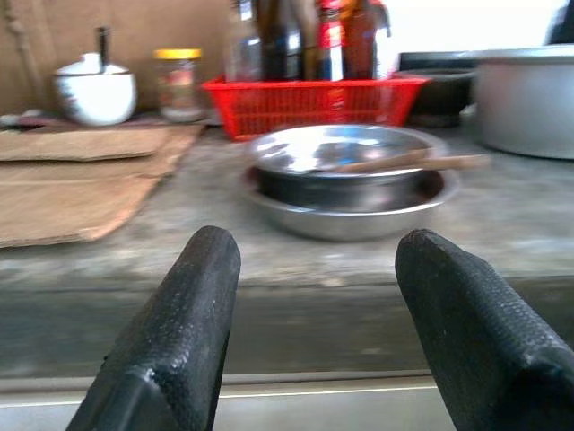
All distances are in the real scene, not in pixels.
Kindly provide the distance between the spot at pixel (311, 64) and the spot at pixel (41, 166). about 14.6 inches
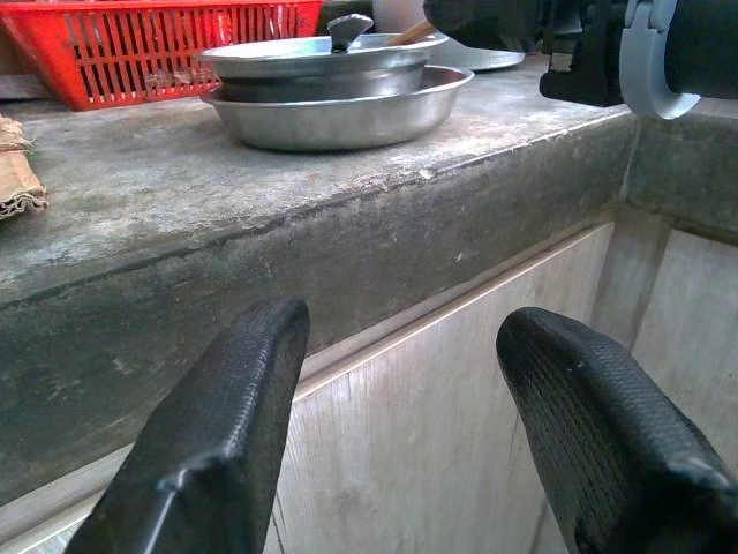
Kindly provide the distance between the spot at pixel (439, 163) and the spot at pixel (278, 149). about 3.6 inches
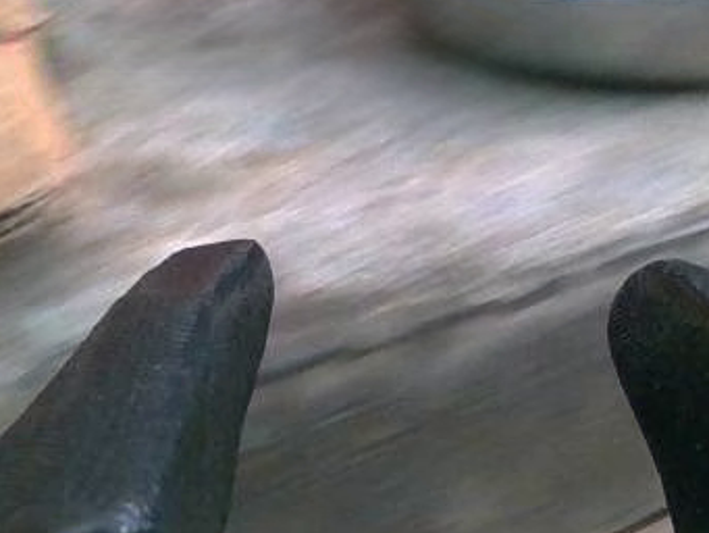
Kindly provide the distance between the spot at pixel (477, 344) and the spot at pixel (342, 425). about 1.0 inches
